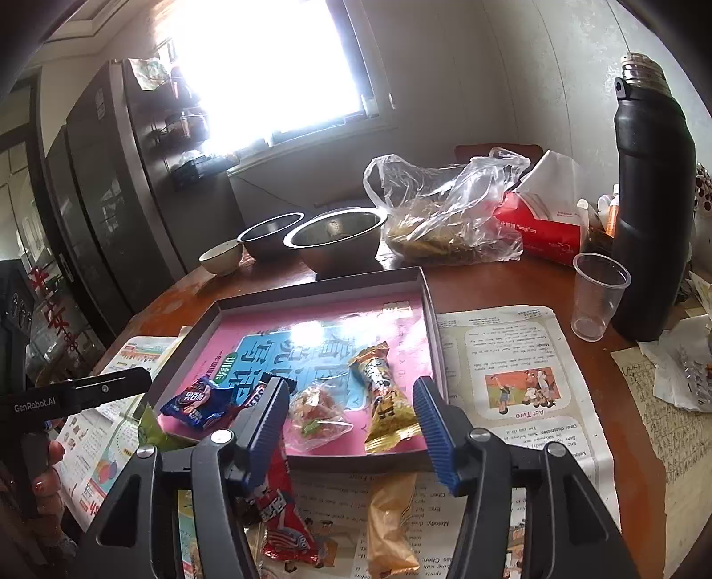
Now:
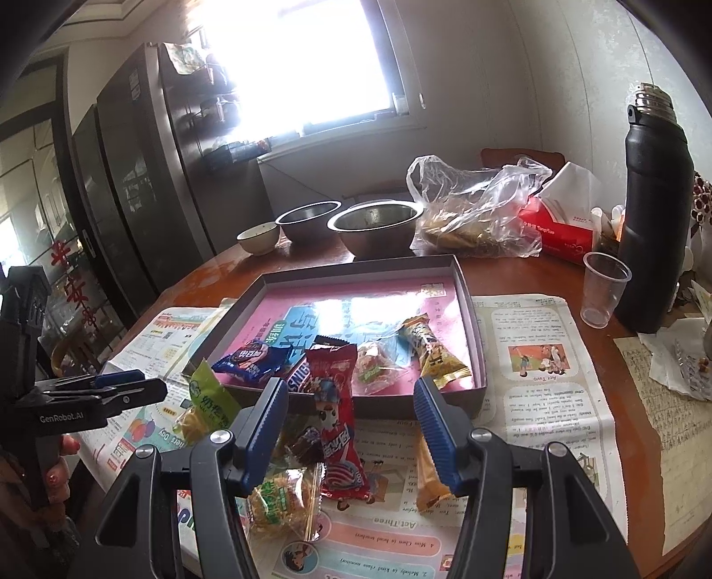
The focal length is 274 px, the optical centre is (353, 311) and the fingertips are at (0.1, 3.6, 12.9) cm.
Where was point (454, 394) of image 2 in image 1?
[408, 454]
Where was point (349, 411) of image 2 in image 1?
[283, 475]
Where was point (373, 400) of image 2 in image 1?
[312, 458]
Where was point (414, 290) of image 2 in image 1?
[375, 311]
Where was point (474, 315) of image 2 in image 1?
[440, 341]
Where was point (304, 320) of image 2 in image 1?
[255, 352]
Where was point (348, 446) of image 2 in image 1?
[286, 512]
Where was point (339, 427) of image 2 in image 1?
[270, 494]
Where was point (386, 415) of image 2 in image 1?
[336, 469]
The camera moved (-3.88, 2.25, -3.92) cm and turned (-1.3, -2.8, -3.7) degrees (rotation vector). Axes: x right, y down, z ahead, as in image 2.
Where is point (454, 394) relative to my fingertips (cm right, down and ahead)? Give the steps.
In image 1: (408, 454)
Lens distortion: too large to triangulate
Depth by eye: about 18.0 cm
Right of the camera: about 7.3 cm
Down from the camera: about 5.9 cm
From the fingertips = (right, down, depth) - fingertips = (7.3, 5.9, 18.0) - (0.1, 3.6, 12.9) = (7.2, 2.3, 5.1) cm
Between the fingers? no
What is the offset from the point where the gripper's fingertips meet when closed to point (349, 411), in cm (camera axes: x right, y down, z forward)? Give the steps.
In image 1: (283, 475)
Lens distortion: too large to triangulate
Depth by eye: about 18.2 cm
Right of the camera: about -0.2 cm
Down from the camera: about 7.0 cm
From the fingertips = (right, down, depth) - fingertips = (-0.2, 7.0, 18.2) - (0.1, 3.6, 12.9) = (-0.3, 3.4, 5.3) cm
Between the fingers? no
